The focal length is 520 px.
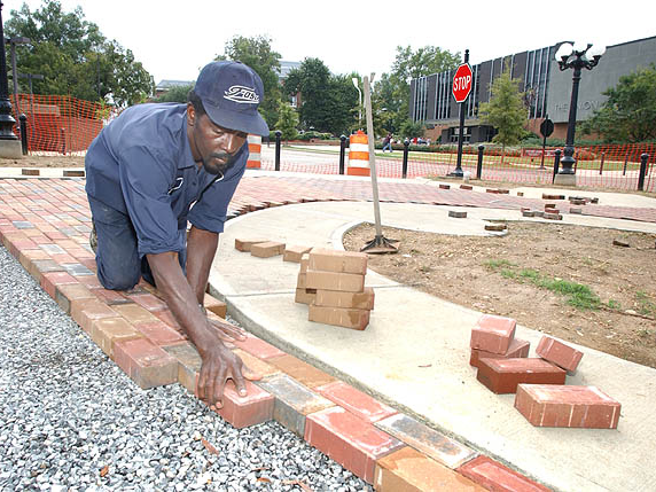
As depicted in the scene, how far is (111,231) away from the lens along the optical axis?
3.00m

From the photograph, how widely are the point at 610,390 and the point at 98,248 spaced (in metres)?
2.79

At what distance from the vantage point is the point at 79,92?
172 ft

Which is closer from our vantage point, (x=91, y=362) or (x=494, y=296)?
(x=91, y=362)

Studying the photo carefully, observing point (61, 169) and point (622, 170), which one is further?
point (622, 170)

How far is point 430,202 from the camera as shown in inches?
344

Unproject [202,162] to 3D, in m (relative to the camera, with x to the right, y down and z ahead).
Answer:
(-0.58, -0.39, 2.38)

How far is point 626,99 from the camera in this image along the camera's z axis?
38513mm

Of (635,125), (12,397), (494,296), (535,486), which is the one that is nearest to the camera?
(535,486)

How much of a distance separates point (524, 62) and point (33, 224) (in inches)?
2489

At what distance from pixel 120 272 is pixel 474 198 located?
26.5 feet

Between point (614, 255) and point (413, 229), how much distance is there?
204cm

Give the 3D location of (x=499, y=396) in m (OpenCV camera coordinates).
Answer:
(0.71, 0.62, 2.14)

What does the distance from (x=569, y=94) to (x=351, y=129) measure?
3384 cm

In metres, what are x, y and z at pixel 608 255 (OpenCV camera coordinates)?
(2.78, 0.09, 5.12)

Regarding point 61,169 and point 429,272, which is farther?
point 61,169

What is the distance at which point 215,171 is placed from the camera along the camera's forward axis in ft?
7.62

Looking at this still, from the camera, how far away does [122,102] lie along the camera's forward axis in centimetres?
6140

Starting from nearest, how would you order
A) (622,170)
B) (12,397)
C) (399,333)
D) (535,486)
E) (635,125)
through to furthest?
(535,486) → (12,397) → (399,333) → (622,170) → (635,125)

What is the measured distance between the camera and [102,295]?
3005 millimetres

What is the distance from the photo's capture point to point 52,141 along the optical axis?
17.5 m

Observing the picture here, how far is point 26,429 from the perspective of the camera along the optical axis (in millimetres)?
1831

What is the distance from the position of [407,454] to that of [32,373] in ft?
5.40
